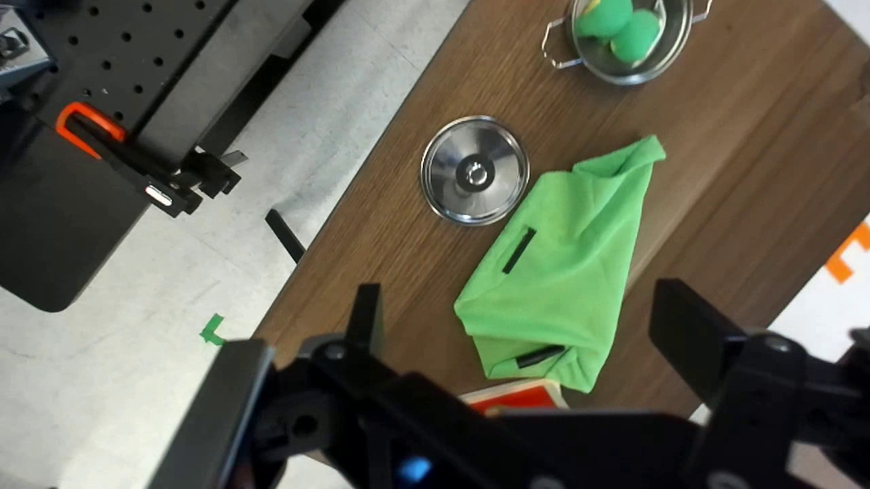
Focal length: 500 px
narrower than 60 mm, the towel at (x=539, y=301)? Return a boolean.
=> false
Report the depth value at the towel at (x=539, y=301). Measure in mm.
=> The camera is 481 mm from the towel at (x=539, y=301).
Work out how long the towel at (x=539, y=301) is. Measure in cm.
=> It measures roughly 22.5 cm.
